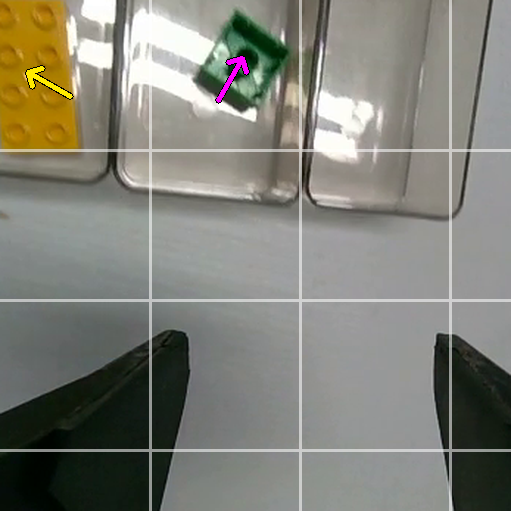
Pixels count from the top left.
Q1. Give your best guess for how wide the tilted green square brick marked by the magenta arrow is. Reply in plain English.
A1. I'd put it at 3.2 centimeters.

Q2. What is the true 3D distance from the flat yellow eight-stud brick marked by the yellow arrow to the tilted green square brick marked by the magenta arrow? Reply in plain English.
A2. approx 9.4 centimeters

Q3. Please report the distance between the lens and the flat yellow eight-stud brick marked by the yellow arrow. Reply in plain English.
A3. Depth: 24.5 centimeters.

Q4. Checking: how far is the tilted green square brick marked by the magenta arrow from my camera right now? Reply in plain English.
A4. Roughly 27.7 centimeters.

